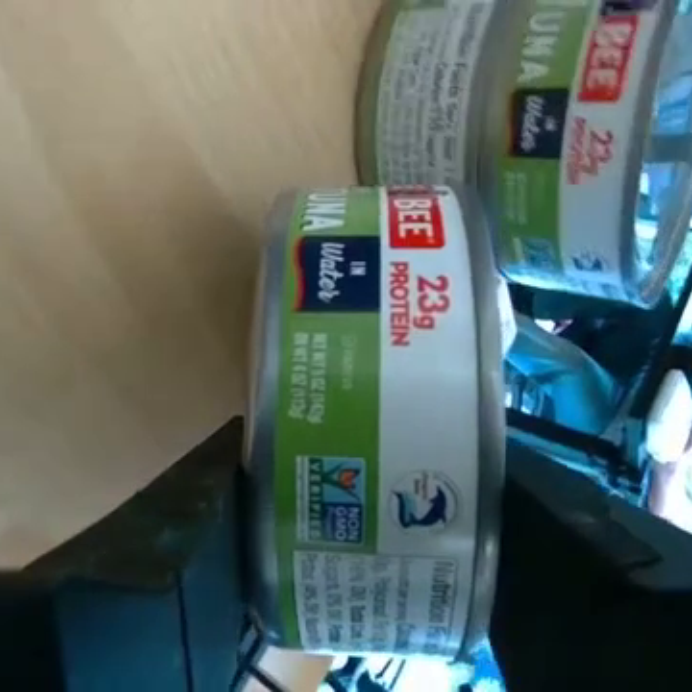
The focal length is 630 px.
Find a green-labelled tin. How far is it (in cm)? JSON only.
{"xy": [377, 416], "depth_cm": 7.9}
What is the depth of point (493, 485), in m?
0.08
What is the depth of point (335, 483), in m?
0.08
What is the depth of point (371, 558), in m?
0.08
